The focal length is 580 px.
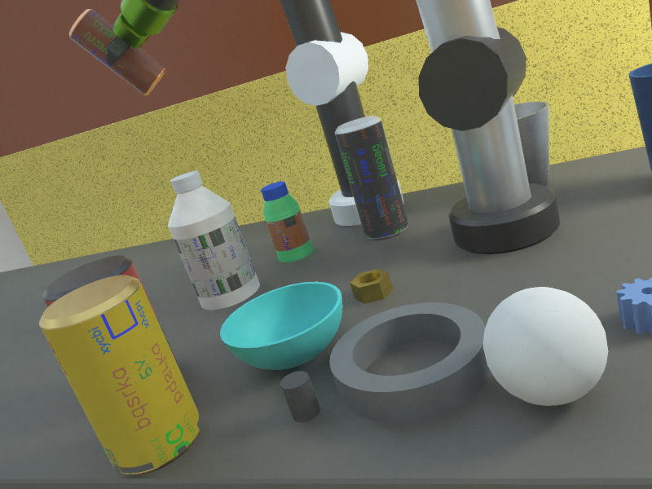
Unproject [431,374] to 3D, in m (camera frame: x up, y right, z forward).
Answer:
(-0.080, 0.065, 0.354)

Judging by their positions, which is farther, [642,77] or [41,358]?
[41,358]

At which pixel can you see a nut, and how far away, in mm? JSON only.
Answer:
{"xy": [373, 288], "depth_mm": 519}

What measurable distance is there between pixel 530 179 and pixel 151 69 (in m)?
0.561

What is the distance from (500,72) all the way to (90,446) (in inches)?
17.27

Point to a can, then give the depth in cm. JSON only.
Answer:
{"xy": [127, 65], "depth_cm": 84.3}

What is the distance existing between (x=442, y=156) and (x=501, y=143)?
442 mm

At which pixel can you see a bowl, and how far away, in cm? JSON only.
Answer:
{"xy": [283, 323], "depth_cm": 51.0}

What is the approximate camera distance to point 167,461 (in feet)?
1.261

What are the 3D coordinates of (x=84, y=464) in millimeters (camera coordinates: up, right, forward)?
(-160, -176, 420)

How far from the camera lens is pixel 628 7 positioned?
2.611 ft

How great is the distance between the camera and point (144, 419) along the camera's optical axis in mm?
372

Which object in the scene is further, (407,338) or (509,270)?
(509,270)

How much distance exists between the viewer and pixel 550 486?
28.6cm

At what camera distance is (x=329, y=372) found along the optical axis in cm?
43.6

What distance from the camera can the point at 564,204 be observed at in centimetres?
60.1

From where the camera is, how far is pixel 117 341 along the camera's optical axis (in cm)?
35.6

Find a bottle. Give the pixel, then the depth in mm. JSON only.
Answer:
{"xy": [210, 244], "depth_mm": 592}

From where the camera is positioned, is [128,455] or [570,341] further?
[128,455]

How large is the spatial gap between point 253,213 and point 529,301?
83.4 centimetres

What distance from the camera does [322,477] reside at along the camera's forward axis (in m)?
0.334
